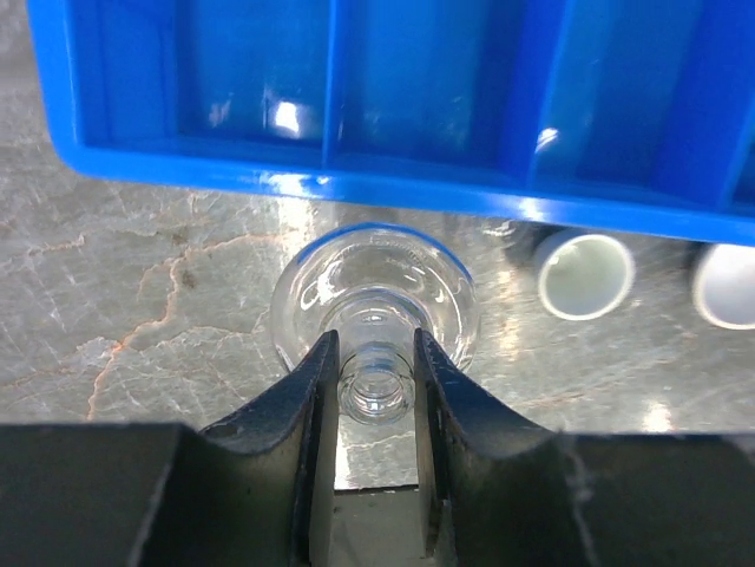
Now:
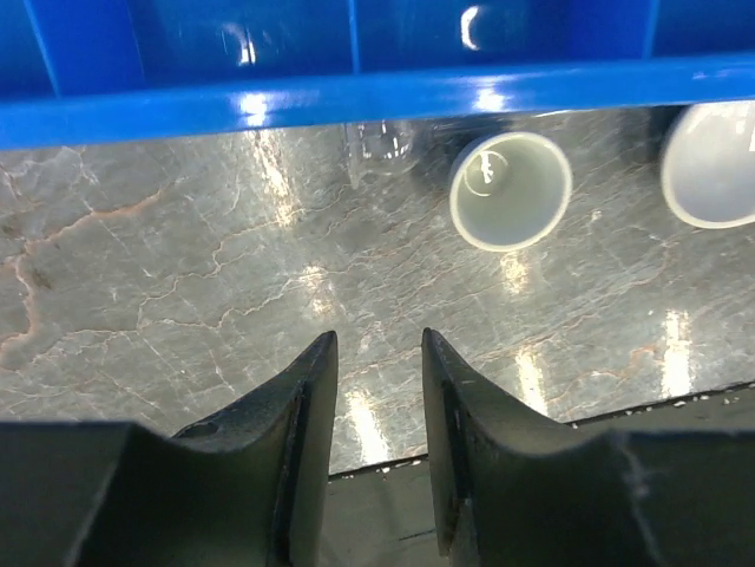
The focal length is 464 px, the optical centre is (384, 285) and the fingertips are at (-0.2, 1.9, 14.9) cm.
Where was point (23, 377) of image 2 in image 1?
[143, 357]
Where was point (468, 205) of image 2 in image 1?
[549, 280]
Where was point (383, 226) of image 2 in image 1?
[471, 283]
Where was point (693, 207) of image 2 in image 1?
[714, 308]
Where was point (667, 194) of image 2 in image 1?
[696, 295]
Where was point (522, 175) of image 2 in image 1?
[592, 264]
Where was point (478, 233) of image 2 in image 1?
[556, 303]
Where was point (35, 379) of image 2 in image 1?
[153, 361]
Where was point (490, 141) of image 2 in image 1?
[578, 237]
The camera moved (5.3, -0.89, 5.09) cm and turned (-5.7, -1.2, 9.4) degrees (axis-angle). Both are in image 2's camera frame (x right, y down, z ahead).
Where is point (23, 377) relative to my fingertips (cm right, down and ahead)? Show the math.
Same point in image 1: (143, 357)
Lens distortion: small
Corrected for the turn = (143, 357) rotated by (5.7, 1.2, -9.4) degrees = (169, 347)
Disparity in x = 169 - 23 = 146 px
Pixels from centre = 169 - 384 = -215 px
Depth = (focal length × move right - pixels from centre × move ahead) / disparity = (464 × 5.3 - (-215) × 5.09) / 146 = (2459.2 - (-1094.35)) / 146 = 3553.55 / 146 = 24.3 cm
Right of the camera ≈ -19.2 cm
Down from the camera ≈ 4.9 cm
From the fingertips = (right, down, depth) - fingertips = (-19.2, 4.9, 24.3) - (-0.2, 1.9, 14.9) = (-19.0, 3.0, 9.4) cm
Would closing now pinch that exact spot? no
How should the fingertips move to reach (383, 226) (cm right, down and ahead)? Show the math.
Same point in image 1: (471, 283)
Lens distortion: small
Corrected for the turn = (471, 283) rotated by (5.7, 1.2, -9.4) degrees = (476, 222)
Disparity in x = 476 - 383 = 93 px
Pixels from centre = 476 - 384 = 92 px
Depth = (focal length × move right - pixels from centre × move ahead) / disparity = (464 × 5.3 - 92 × 5.09) / 93 = (2459.2 - 468.28) / 93 = 1990.92 / 93 = 21.4 cm
Right of the camera = (x - centre x) × depth / focal length = (383 - 384) × 21.4 / 464 = 0.0 cm
Down from the camera = (y - centre y) × depth / focal length = (226 - 285) × 21.4 / 464 = -2.7 cm
From the fingertips = (right, down, depth) - fingertips = (0.0, -2.7, 21.4) - (-0.2, 1.9, 14.9) = (0.2, -4.6, 6.5) cm
Would closing now pinch that exact spot? no
